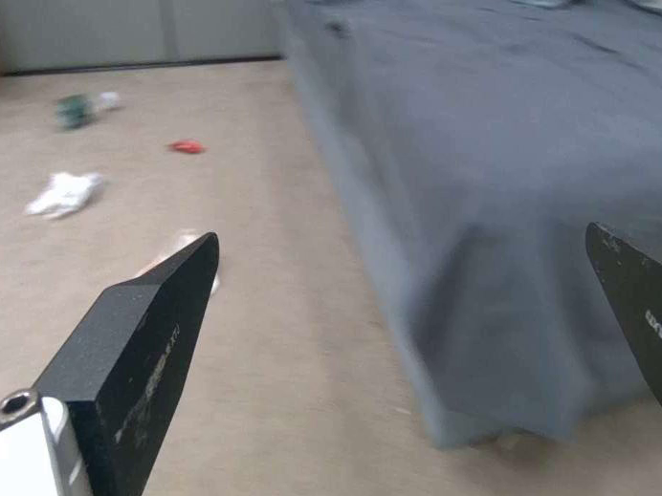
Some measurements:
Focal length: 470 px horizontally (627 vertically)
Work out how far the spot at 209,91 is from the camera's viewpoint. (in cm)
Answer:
About 149.9 centimetres.
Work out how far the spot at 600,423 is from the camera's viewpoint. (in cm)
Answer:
About 60.3 centimetres.
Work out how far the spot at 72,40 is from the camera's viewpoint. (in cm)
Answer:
About 161.0 centimetres.
